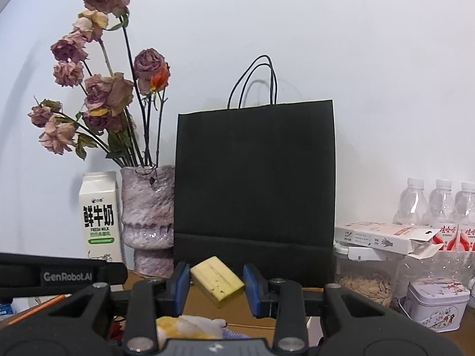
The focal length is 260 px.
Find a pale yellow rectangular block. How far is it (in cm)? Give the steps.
Position in the image: (217, 281)
Endpoints: (203, 291), (229, 268)
Size in the image = sqrt((229 - 203)^2 + (291 - 268)^2) = 35 px
Real size: about 2.0 cm
Depth = focal length * real size / size in the image = 260 * 2.0 / 35 = 14.9 cm
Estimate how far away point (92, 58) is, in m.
0.611
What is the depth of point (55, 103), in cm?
45.7
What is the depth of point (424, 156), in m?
0.341
